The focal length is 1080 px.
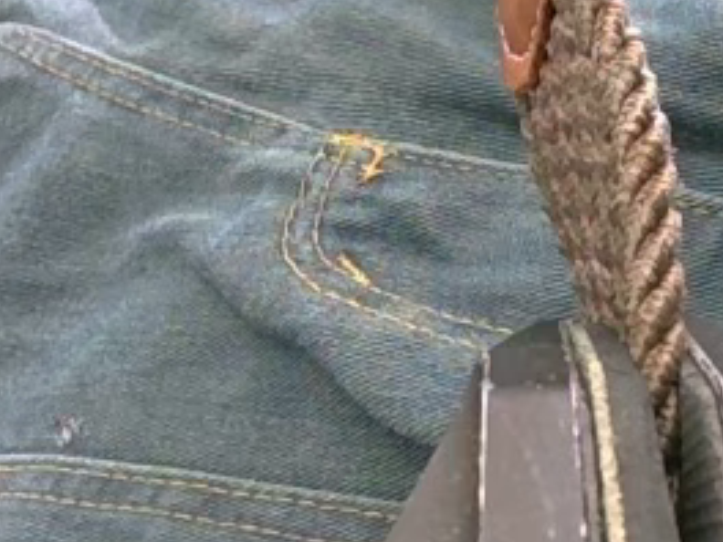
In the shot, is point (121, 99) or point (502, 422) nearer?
point (502, 422)

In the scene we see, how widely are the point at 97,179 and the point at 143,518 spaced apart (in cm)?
8.6

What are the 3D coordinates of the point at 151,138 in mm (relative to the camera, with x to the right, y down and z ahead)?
(-46, -30, 259)

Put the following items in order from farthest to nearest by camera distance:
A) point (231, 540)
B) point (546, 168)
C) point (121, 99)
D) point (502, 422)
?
point (121, 99)
point (231, 540)
point (546, 168)
point (502, 422)

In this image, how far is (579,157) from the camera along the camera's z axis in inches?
3.87

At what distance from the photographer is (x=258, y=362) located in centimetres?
21.7

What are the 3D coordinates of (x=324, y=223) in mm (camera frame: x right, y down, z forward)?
(-7, -9, 221)

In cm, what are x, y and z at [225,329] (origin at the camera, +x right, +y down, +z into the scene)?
(-2.6, 1.2, 22.4)

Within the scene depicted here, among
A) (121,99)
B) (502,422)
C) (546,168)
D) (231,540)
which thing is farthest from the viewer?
(121,99)

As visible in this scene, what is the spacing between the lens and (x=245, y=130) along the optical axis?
0.249 meters

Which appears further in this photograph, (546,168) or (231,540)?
(231,540)

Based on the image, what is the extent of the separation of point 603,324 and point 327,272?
0.419 feet

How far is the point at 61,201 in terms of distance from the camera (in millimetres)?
263

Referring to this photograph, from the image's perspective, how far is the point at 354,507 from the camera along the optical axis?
19.1cm

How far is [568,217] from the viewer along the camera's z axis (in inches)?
4.05

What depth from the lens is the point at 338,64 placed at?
0.247m

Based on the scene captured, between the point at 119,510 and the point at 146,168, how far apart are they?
0.081 meters

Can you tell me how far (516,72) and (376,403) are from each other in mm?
92

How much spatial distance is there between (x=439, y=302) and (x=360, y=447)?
30mm

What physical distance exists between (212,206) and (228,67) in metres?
0.038

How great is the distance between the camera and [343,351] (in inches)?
7.94

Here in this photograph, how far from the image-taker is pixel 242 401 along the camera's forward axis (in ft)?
0.703
